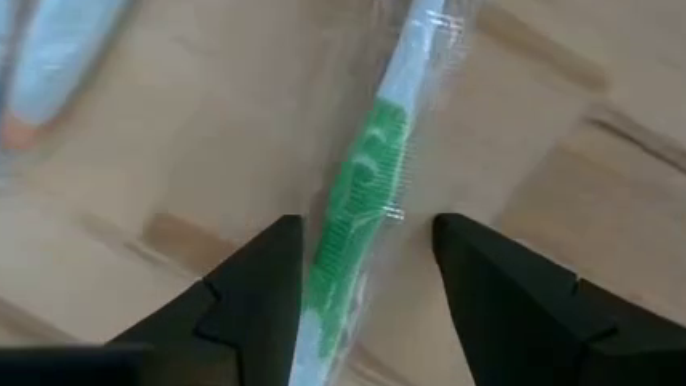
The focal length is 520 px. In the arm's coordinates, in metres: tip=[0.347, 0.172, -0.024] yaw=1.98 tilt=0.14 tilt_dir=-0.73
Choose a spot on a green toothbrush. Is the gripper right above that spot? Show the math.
Green toothbrush: pixel (361, 189)
Spot straight below the gripper: (383, 230)
Offset right in the picture ~ -0.004 m
Offset up in the picture ~ 0.018 m
Picture right, in the arm's axes = (cos(yaw), sin(yaw)) = (cos(1.98), sin(1.98)) = (-0.398, 0.917)
Picture up, in the arm's axes = (-sin(yaw), cos(yaw)) = (-0.917, -0.398)
Move = offset right * picture right + offset up * picture up = -0.004 * (-0.398, 0.917) + 0.018 * (-0.917, -0.398) = (-0.015, -0.011) m
Goal = tip + move = (0.347, 0.172) + (-0.015, -0.011) = (0.332, 0.161) m
Distance to move = sqrt((-0.015)**2 + (-0.011)**2) = 0.019 m
Lined up (within 0.02 m)? 0.019 < 0.02, so yes
